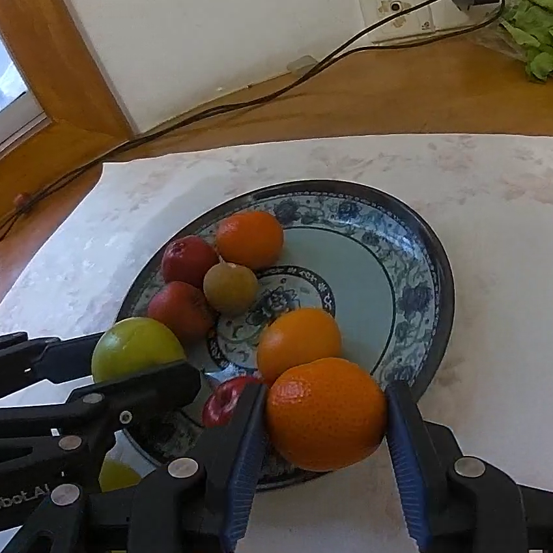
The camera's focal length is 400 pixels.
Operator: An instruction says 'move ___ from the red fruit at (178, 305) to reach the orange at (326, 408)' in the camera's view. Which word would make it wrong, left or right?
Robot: left
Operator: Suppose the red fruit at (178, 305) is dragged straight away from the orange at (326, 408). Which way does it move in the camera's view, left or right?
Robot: left
